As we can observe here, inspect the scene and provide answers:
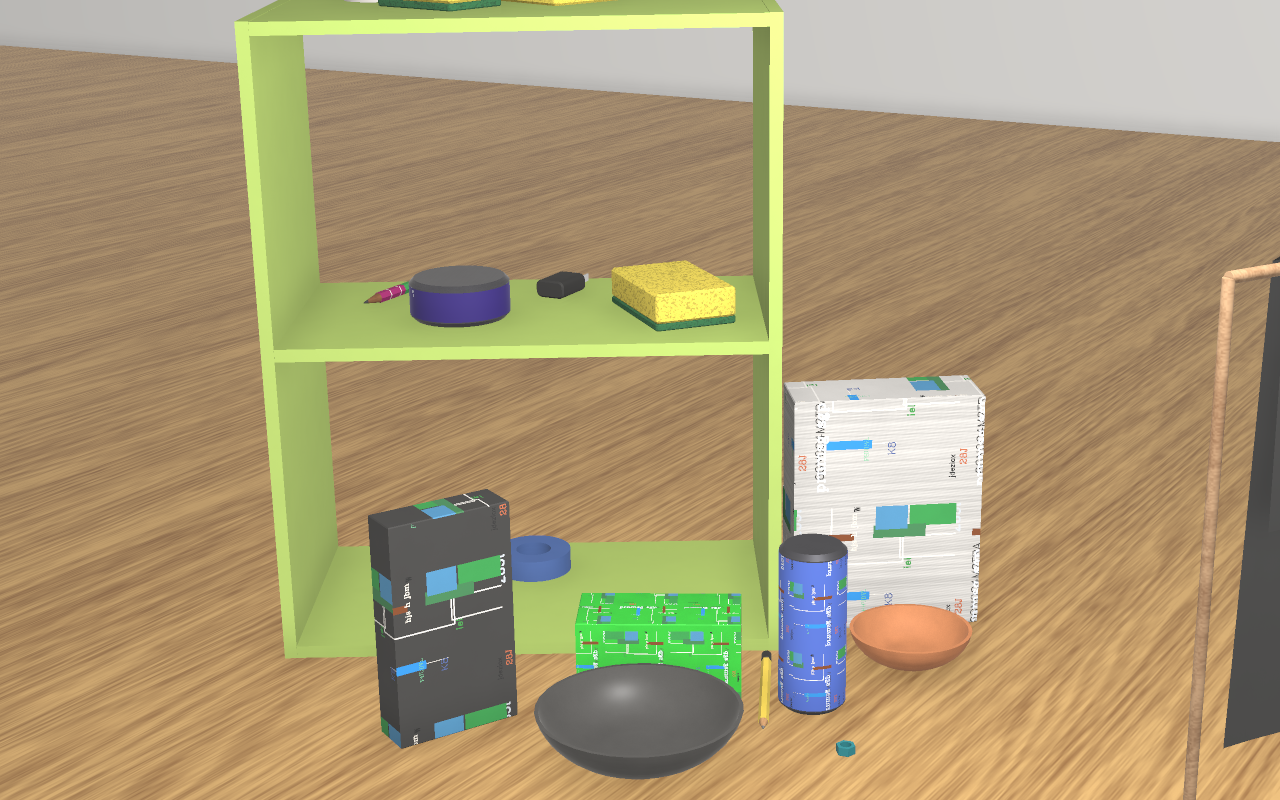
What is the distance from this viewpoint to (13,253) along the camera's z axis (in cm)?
313.4

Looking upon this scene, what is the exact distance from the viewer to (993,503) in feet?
6.29

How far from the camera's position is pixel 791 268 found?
9.609 feet

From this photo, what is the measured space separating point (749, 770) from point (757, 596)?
11.84 inches

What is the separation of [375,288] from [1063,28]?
2.81m

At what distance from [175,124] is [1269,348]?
3703 mm

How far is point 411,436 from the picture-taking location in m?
2.16

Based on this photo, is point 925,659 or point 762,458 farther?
point 762,458

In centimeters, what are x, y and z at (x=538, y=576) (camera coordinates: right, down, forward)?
(-9.2, 16.0, 171.2)

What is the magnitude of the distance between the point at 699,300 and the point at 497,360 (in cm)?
94.0

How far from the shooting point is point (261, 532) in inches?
73.83

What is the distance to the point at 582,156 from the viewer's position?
3.94 metres

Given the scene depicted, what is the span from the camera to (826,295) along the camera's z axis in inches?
108.66

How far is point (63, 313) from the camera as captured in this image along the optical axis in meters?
2.74

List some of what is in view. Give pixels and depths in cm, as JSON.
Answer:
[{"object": "nut", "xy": [845, 748], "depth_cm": 140.5}, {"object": "sponge", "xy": [673, 295], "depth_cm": 154.0}]

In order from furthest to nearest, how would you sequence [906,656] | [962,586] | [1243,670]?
[962,586]
[906,656]
[1243,670]

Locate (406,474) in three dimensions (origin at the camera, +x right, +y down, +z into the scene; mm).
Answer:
(-252, 80, 2034)

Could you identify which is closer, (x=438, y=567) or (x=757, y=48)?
(x=438, y=567)
